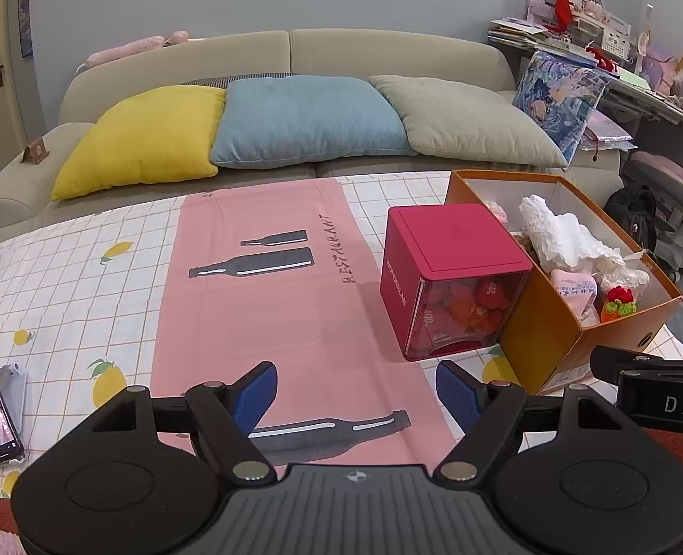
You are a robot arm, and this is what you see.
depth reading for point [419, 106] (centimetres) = 75
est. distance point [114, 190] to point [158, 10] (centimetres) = 102
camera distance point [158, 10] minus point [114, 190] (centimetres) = 34
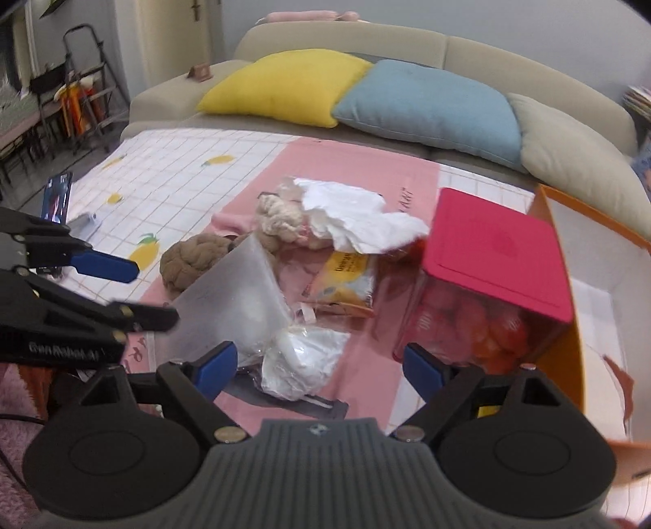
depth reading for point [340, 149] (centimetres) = 56
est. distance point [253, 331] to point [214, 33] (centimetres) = 322
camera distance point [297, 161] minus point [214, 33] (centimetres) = -162
